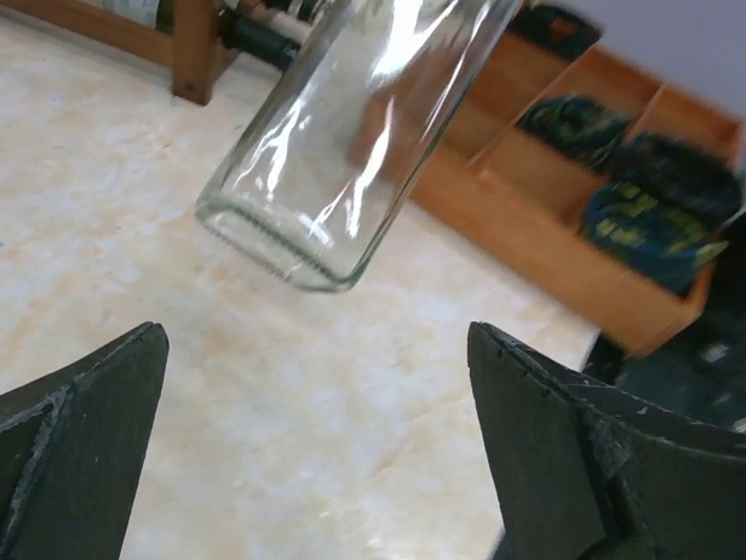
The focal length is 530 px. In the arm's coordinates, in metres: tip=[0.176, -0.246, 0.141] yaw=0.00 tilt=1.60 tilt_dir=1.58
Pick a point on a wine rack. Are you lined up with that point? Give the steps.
Wine rack: pixel (190, 51)
Spot straight below the gripper: (269, 495)
Error right in the image ~ -0.084 m
Error up in the image ~ 0.297 m
Image right, in the arm's axes = (cos(yaw), sin(yaw)) = (cos(0.00), sin(0.00)) = (1.000, 0.000)
Image up, in the arm's axes = (-sin(yaw), cos(yaw)) = (0.000, 1.000)
Move = error right * image right + error up * image up = -0.084 * (1.000, 0.000) + 0.297 * (0.000, 1.000) = (-0.084, 0.297) m
Goal = tip + move = (0.176, -0.246) + (-0.084, 0.297) = (0.092, 0.051) m
Length of the move = sqrt((-0.084)**2 + 0.297**2) = 0.309 m
Lined up (within 0.02 m)? 0.309 >= 0.02, so no
